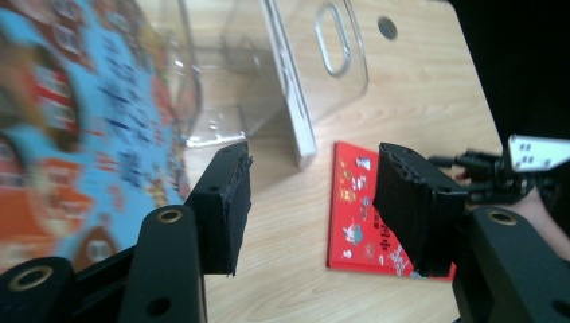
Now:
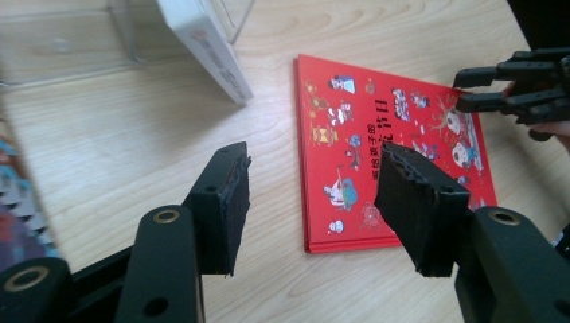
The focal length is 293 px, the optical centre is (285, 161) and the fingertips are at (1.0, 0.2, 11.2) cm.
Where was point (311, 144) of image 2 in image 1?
[338, 200]
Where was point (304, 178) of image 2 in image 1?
[331, 220]
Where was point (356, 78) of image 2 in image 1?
[372, 159]
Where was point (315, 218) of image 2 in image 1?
[335, 246]
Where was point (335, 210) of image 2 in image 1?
[348, 243]
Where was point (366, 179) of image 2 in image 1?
[369, 227]
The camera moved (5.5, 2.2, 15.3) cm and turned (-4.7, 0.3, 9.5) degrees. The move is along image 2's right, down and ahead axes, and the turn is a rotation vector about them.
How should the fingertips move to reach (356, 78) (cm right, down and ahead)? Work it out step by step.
In image 1: (372, 159)
Lens distortion: small
With the camera's turn undone = (372, 159) rotated by (4.7, -0.3, -9.5) degrees = (367, 121)
Disparity in y = 121 - 78 = 43 px
Pixels from centre = 121 - 161 = -40 px
Depth = (focal length * move down - pixels from centre * move ahead) / disparity = (293 * 2.2 - (-40) * 15.3) / 43 = (644.6 - (-612)) / 43 = 1256.6 / 43 = 29.2 cm
Right of the camera = (x - centre x) * depth / focal length = (356 - 285) * 29.2 / 293 = 7.1 cm
Down from the camera = (y - centre y) * depth / focal length = (78 - 161) * 29.2 / 293 = -8.3 cm
Offset = (right, down, depth) - fingertips = (7.1, -8.3, 29.2) - (1.0, 0.2, 11.2) = (6.1, -8.5, 18.0) cm
Is that point where the fingertips would close? no
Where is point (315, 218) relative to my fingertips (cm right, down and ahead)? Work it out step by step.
In image 1: (335, 246)
Lens distortion: small
With the camera's turn undone = (335, 246) rotated by (4.7, -0.3, -9.5) degrees = (344, 212)
Disparity in x = 344 - 315 = 29 px
Pixels from centre = 344 - 285 = 59 px
Depth = (focal length * move right - pixels from centre * move ahead) / disparity = (293 * 5.5 - 59 * 15.3) / 29 = (1611.5 - 902.7) / 29 = 708.8 / 29 = 24.4 cm
Right of the camera = (x - centre x) * depth / focal length = (315 - 285) * 24.4 / 293 = 2.5 cm
Down from the camera = (y - centre y) * depth / focal length = (218 - 161) * 24.4 / 293 = 4.7 cm
Offset = (right, down, depth) - fingertips = (2.5, 4.7, 24.4) - (1.0, 0.2, 11.2) = (1.5, 4.5, 13.2) cm
Is that point where the fingertips would close? no
